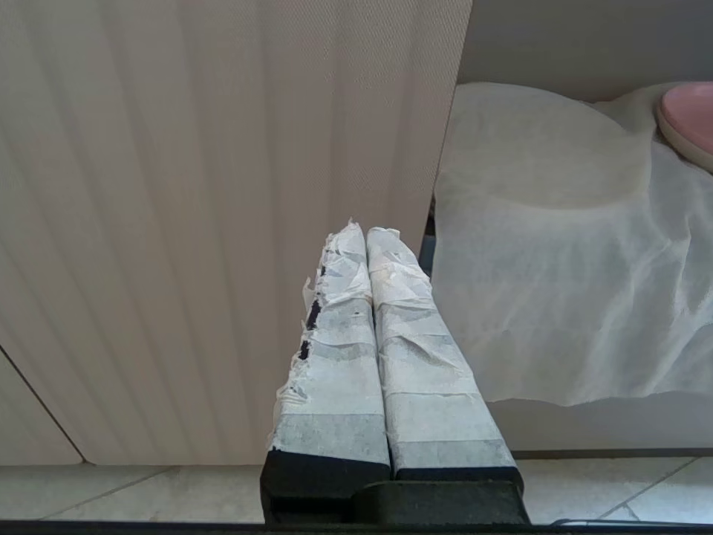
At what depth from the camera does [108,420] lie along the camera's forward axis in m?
0.582

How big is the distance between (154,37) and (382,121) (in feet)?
0.485

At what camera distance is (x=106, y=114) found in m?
0.308

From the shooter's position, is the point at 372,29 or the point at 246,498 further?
the point at 246,498

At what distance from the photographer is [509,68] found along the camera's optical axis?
2.256 feet

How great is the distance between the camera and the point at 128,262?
1.316 feet

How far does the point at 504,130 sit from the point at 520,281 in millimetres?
188

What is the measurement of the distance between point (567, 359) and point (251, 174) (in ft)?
1.349

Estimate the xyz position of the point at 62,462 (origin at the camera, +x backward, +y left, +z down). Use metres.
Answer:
(-0.672, 0.421, 0.280)

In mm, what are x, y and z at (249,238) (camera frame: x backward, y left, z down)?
(-391, 86, -23)

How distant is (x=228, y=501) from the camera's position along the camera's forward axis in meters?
0.703

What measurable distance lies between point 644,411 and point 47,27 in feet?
2.547

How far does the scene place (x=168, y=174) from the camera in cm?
34.3

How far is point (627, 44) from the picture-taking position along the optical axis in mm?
677

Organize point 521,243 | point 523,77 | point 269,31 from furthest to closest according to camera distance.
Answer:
point 523,77 → point 521,243 → point 269,31

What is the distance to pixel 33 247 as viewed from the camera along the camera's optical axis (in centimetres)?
38.4

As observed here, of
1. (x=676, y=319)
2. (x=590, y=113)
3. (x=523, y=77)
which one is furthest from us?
(x=523, y=77)

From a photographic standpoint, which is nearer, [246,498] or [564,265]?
[564,265]

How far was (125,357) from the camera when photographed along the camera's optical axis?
0.492m

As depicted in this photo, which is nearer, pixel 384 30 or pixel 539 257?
pixel 384 30

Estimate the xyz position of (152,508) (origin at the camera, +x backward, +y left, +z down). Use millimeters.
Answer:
(-686, 295, 349)

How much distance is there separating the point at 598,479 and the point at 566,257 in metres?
0.493

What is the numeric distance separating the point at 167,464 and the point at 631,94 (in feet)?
2.617
